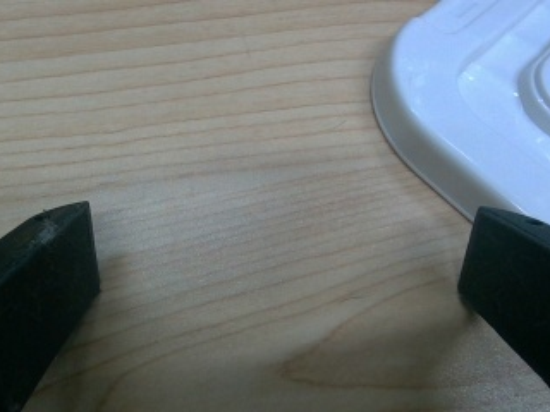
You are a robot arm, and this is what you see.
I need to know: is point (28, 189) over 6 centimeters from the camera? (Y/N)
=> Y
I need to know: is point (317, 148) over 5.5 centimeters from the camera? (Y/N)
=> Y
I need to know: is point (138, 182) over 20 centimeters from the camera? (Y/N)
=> N
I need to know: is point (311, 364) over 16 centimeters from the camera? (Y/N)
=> N
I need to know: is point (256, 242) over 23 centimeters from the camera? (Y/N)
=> N
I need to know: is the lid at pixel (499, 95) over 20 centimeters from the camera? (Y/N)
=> N
